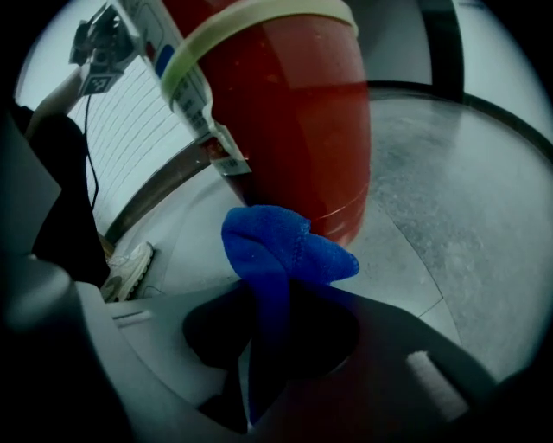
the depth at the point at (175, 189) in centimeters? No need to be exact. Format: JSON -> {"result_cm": 74}
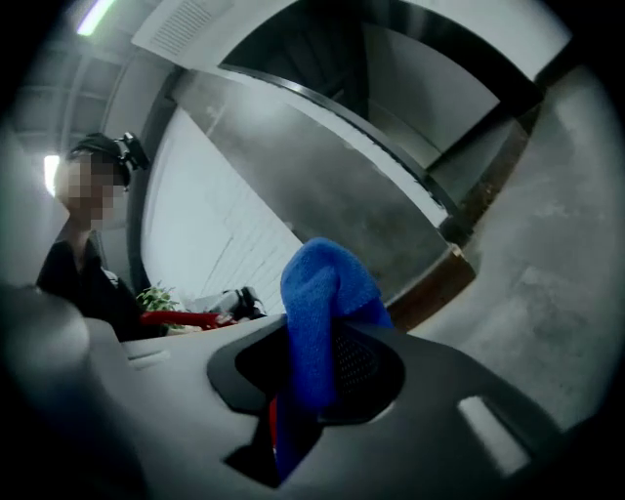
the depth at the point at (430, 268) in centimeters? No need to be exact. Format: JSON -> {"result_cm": 41}
